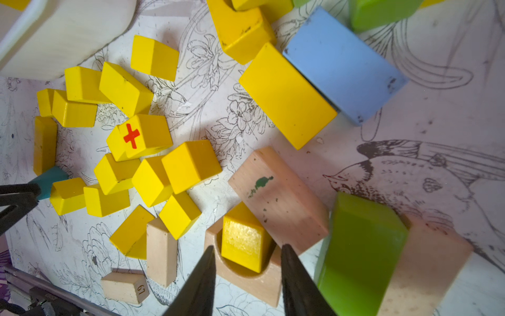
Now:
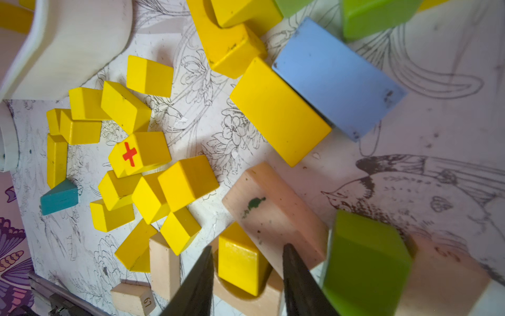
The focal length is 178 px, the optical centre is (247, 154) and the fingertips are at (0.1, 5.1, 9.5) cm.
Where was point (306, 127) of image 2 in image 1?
[313, 111]
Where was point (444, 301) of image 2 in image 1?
[432, 270]
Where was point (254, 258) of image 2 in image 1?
[259, 236]
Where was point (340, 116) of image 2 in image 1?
[346, 101]
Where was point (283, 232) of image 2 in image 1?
[289, 209]
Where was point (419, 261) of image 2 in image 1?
[412, 235]
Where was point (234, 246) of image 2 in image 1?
[238, 225]
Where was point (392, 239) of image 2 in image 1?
[389, 215]
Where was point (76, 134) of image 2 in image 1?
[70, 116]
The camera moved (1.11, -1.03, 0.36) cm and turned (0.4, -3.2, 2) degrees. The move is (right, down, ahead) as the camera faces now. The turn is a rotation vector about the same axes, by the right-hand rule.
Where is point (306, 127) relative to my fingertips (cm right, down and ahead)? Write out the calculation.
Same point in image 1: (313, 111)
Lens distortion: small
Corrected for the turn = (313, 111) rotated by (-0.4, 3.2, -2) degrees = (323, 109)
Shift in y = 109 - 127 = -18 px
Pixels from centre = 109 - 154 = -45 px
Depth = (focal length * move down - pixels from centre * move ahead) / shift = (178 * (-1.03) - (-45) * 0.36) / (-18) = (-183.34 - (-16.2)) / (-18) = -167.14 / (-18) = 9.3 cm
Right of the camera = (x - centre x) * depth / focal length = (306 - 247) * 9.3 / 178 = 3.1 cm
Down from the camera = (y - centre y) * depth / focal length = (127 - 154) * 9.3 / 178 = -1.4 cm
Offset = (right, down, depth) - fingertips = (3.1, -1.4, 9.3) - (0.1, 5.1, 9.5) = (3.0, -6.5, -0.2) cm
Would the fingertips close on that exact spot? no
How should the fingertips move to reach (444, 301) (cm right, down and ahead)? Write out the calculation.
Same point in image 1: (432, 270)
Lens distortion: small
Corrected for the turn = (432, 270) rotated by (-0.4, 3.2, -2) degrees = (459, 272)
Shift in y = 272 - 301 = -29 px
Pixels from centre = 272 - 154 = 118 px
Depth = (focal length * move down - pixels from centre * move ahead) / shift = (178 * (-1.03) - 118 * 0.36) / (-29) = (-183.34 - 42.48) / (-29) = -225.82 / (-29) = 7.8 cm
Right of the camera: about 8.6 cm
Down from the camera: about 6.0 cm
Offset = (right, down, depth) - fingertips = (8.6, 6.0, 7.8) - (0.1, 5.1, 9.5) = (8.5, 0.9, -1.7) cm
Would the fingertips close on that exact spot? no
